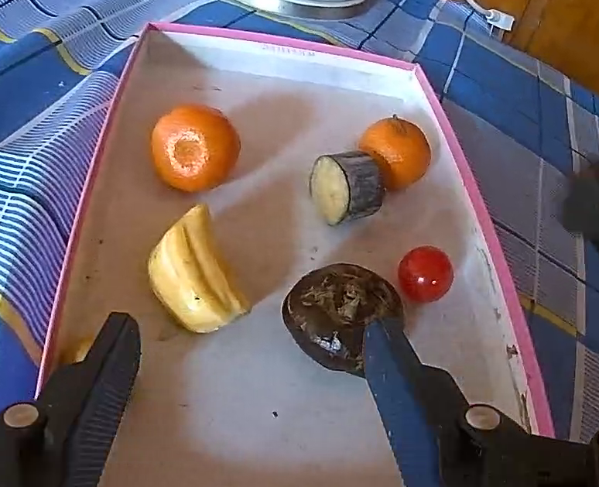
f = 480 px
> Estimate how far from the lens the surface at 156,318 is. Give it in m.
Roughly 0.184 meters from the viewpoint.
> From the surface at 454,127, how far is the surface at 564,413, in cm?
Best guess: 21.0 centimeters.
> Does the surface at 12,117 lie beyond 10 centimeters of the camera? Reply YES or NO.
YES
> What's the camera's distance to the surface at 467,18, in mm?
It's 489 millimeters away.
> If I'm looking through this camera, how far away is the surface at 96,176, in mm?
Roughly 190 millimeters.
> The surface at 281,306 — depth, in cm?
Somewhere near 20.3 centimeters.
